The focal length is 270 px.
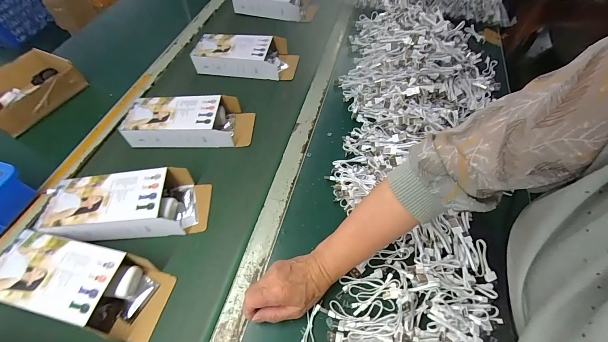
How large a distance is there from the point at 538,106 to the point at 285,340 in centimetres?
37.8

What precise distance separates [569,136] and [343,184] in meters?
0.30

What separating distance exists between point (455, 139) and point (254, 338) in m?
0.35

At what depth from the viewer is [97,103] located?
0.73m

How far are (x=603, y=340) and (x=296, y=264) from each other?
287 mm

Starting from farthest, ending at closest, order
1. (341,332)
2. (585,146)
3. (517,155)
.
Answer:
(341,332) → (517,155) → (585,146)

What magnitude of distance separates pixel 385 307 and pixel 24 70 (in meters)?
1.03

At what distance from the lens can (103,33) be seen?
0.88 meters

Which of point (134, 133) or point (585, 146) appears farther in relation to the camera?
point (134, 133)

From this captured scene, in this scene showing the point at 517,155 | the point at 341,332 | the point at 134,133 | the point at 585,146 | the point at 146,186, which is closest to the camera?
the point at 585,146

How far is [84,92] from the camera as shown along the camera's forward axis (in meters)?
0.70

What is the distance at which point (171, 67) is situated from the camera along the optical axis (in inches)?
28.37

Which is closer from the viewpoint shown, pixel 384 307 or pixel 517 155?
pixel 517 155

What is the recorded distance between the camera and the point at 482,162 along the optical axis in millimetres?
235

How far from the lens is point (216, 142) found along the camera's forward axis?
553 millimetres

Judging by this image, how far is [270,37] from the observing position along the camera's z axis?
67.1 cm

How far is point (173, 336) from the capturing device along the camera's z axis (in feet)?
1.59

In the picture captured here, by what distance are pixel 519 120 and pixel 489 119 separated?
0.091 feet

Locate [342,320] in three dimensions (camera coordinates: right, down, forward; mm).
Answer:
(51, 201, 363)

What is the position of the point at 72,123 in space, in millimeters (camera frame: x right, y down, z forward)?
(-594, -122, 692)

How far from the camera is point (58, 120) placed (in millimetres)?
671

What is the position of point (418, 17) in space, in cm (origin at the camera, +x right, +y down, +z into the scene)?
(24.1, -32.3, 56.8)

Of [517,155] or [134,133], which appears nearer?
[517,155]
